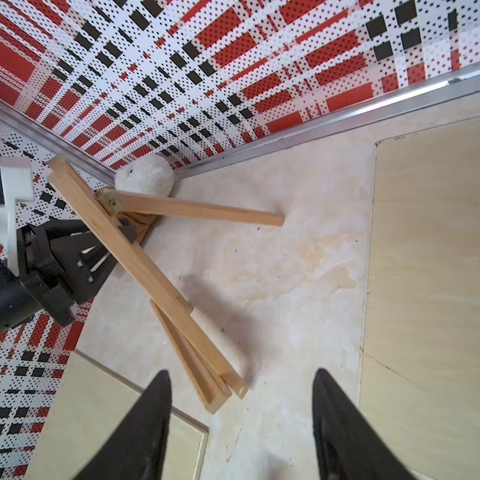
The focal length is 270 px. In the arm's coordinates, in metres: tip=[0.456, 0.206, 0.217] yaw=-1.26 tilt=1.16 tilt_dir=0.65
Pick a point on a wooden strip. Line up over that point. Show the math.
Wooden strip: at (117, 202)
Going straight down, the gripper lands at: (383, 412)
Offset right in the image ≈ -0.133 m
Offset up in the image ≈ 0.144 m
Image right, in the arm's axes = (cos(yaw), sin(yaw)) = (cos(-1.26), sin(-1.26)) = (0.306, -0.952)
Image up, in the arm's axes = (-sin(yaw), cos(yaw)) = (0.952, 0.306)
Move = offset right × image right + offset up × image up = -0.133 × (0.306, -0.952) + 0.144 × (0.952, 0.306) = (0.096, 0.171) m
Target = tip + move = (0.456, 0.206) + (0.096, 0.171) = (0.552, 0.377) m
Distance to move = √(0.096² + 0.171²) = 0.196 m
Lined up already (within 0.02 m)? 0.196 ≥ 0.02, so no
